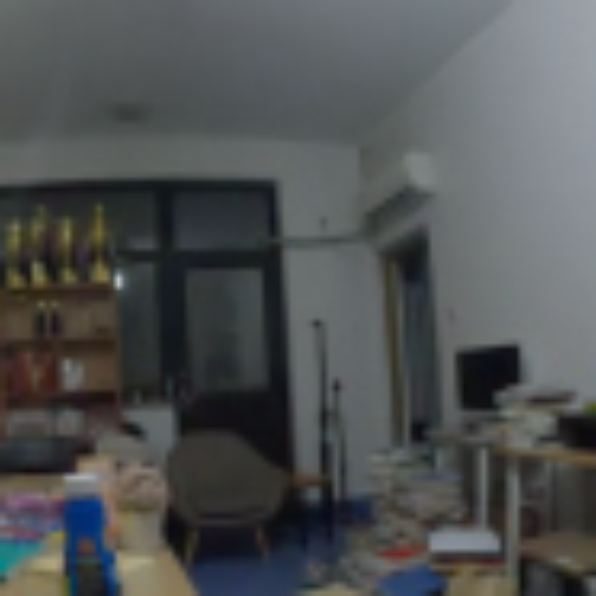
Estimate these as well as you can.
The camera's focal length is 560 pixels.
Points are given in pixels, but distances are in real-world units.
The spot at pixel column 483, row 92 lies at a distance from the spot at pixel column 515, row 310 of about 4.3 feet.
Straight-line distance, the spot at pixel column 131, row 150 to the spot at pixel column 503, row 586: 12.7 feet.
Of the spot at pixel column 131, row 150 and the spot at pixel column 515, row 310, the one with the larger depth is the spot at pixel column 131, row 150.
